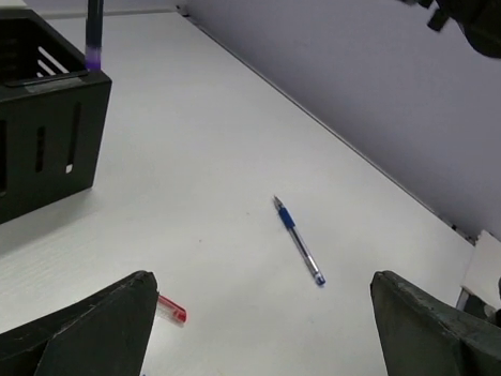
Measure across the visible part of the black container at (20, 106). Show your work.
Real size ≈ 17.5 cm
Edge pixels: (22, 10), (22, 214)
Size in pixels = 214 − 10 = 204 px
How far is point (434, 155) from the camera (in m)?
0.73
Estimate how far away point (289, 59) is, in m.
0.79
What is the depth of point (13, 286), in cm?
33.2
